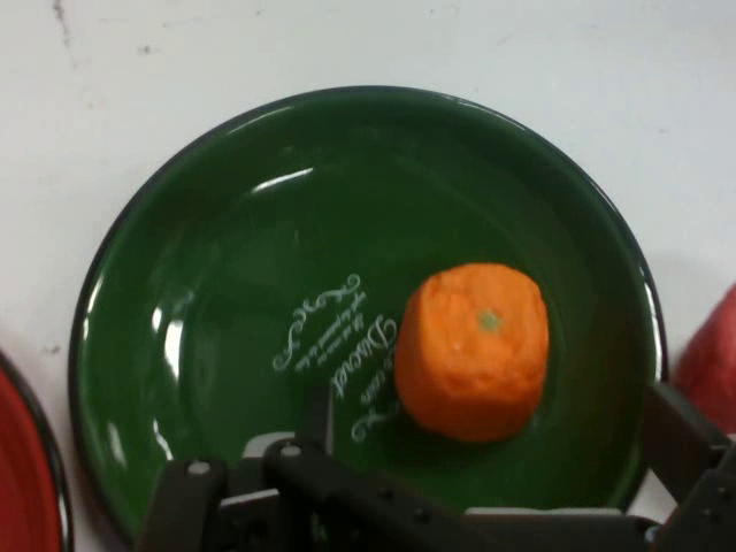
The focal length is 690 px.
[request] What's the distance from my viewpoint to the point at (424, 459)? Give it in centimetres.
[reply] 26.9 cm.
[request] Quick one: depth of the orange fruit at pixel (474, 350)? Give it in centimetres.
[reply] 23.5 cm.
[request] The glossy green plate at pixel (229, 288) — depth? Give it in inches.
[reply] 11.7 in.
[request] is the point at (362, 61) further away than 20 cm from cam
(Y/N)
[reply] Y.
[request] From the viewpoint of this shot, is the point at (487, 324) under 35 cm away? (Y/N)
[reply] Y.
